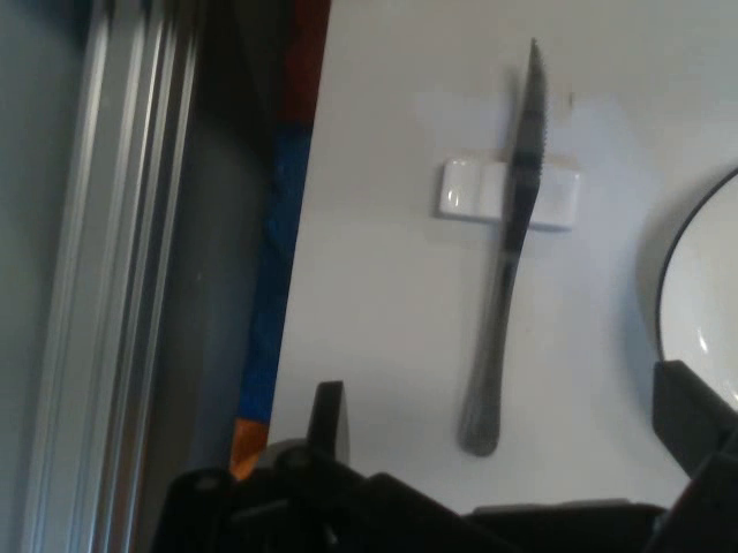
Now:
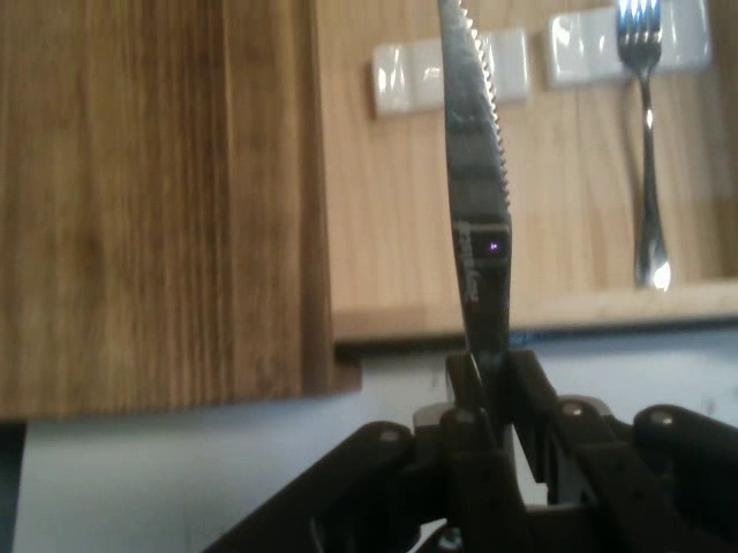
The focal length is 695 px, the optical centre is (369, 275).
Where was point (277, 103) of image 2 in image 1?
out of view
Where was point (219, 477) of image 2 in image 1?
[565, 32]
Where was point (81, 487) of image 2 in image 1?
[388, 43]
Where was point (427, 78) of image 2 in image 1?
out of view
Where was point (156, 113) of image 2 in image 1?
out of view
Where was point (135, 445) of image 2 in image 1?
out of view
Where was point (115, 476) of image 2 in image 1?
[431, 31]
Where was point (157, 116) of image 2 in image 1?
out of view
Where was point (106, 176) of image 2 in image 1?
out of view
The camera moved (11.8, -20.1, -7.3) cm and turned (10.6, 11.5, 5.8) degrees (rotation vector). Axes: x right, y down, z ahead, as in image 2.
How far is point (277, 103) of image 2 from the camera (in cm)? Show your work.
Same point in image 1: out of view, so can't triangulate
Depth by eye: about 37.1 cm
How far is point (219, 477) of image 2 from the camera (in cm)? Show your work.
Same point in image 1: (565, 32)
Lens distortion: small
Without the rotation = (565, 32) rotated by (-10.6, -11.5, -5.8) degrees = (398, 164)
Disparity in y = 164 - 477 = -313 px
Pixels from centre = 164 - 275 = -111 px
Depth = (focal length * move down - pixels from centre * move ahead) / disparity = (695 * (-20.1) - (-111) * (-7.3)) / (-313) = (-13969.5 - 810.3) / (-313) = -14779.8 / (-313) = 47.2 cm
